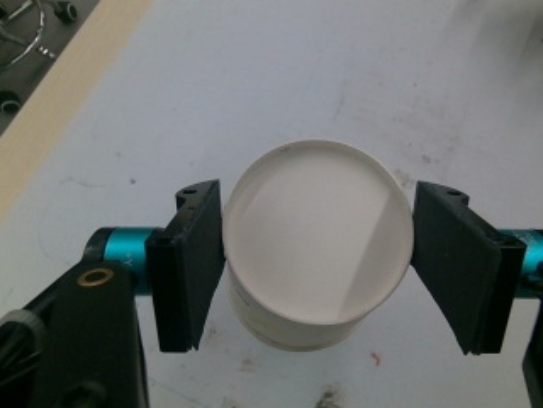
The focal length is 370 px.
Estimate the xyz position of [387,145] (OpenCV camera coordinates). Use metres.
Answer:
(0.114, -0.057, 0.355)

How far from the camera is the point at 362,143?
0.36m

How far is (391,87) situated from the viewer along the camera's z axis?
373 millimetres

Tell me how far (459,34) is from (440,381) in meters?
0.35

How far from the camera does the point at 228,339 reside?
0.31 m

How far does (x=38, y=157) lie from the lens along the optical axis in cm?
36.9

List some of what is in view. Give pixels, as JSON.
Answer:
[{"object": "top cup", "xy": [318, 247]}]

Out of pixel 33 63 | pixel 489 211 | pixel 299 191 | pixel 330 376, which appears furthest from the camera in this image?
pixel 33 63

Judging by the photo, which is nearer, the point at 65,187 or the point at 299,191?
the point at 299,191

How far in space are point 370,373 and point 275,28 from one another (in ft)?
1.16

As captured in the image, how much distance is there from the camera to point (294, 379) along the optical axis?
29.9 centimetres

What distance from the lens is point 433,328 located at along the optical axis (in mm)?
305

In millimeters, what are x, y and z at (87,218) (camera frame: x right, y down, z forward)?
(-170, 13, 346)

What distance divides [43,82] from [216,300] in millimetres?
308

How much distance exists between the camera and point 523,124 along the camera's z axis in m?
0.35

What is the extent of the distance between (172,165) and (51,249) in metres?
0.13

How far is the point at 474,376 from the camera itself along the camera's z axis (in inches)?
11.54

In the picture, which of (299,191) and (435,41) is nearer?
(299,191)
